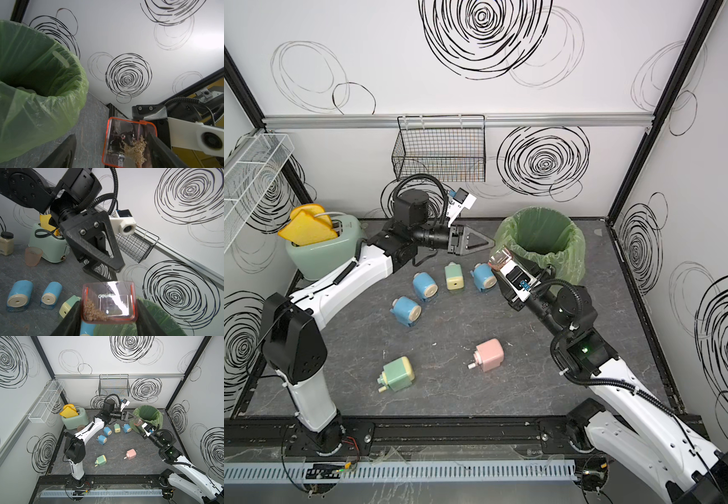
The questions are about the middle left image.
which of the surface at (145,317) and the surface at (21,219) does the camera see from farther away The surface at (21,219)
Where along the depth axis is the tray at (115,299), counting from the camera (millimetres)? 86 millimetres
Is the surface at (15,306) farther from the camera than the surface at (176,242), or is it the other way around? The surface at (176,242)
